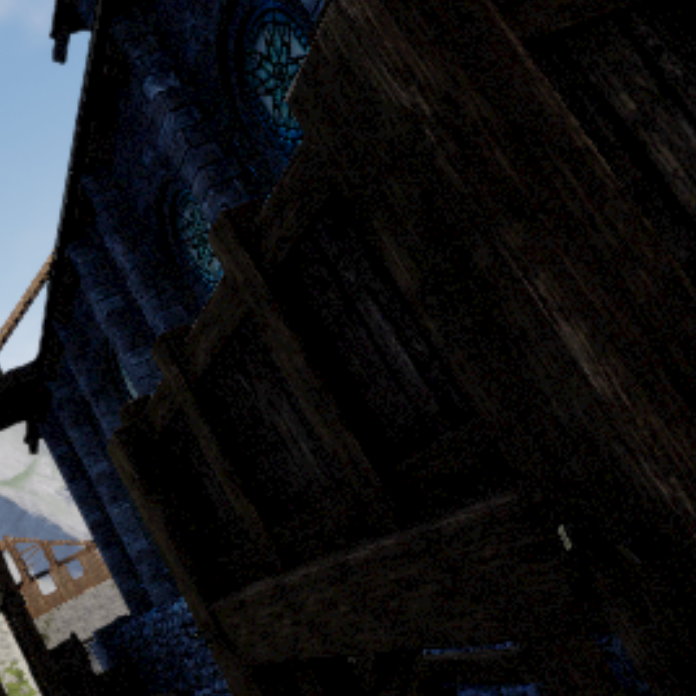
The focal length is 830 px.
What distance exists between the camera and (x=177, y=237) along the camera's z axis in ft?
35.4

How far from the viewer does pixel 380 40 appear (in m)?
1.69

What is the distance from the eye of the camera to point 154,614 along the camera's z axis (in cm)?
1857

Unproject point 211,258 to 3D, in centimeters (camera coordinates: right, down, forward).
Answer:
(-176, -111, 1027)

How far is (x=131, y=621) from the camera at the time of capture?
21096 millimetres

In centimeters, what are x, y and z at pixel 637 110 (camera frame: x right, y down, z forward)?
(64, -55, 214)

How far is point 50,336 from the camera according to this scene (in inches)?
643

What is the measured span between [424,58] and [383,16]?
118 millimetres

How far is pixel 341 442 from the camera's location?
2574 millimetres

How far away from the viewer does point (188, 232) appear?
10.5 metres

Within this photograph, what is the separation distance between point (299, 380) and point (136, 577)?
61.1 ft

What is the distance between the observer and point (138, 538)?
692 inches

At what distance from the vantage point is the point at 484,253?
5.48 feet

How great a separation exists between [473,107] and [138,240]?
402 inches

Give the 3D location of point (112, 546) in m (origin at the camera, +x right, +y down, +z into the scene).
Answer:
(-6.01, 5.04, 20.12)
